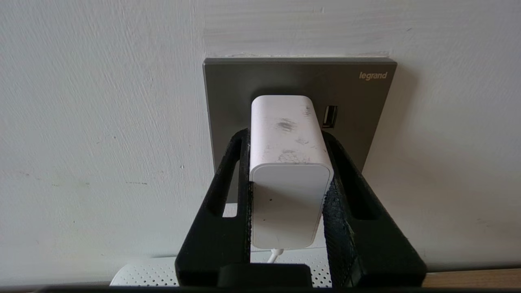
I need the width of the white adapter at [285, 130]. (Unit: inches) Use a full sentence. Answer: The true width of the white adapter at [285, 130] is 1.2 inches.
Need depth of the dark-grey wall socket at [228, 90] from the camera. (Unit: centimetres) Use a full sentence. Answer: The range from the camera to the dark-grey wall socket at [228, 90] is 12.2 centimetres.
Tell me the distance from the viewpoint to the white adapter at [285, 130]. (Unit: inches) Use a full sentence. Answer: The estimated depth of the white adapter at [285, 130] from the camera is 4.2 inches.
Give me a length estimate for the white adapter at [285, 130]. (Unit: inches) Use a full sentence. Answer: Based on the photo, the length of the white adapter at [285, 130] is estimated at 2.9 inches.
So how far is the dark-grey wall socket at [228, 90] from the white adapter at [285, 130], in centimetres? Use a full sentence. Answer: As the crow flies, the dark-grey wall socket at [228, 90] to the white adapter at [285, 130] is 3.5 centimetres.
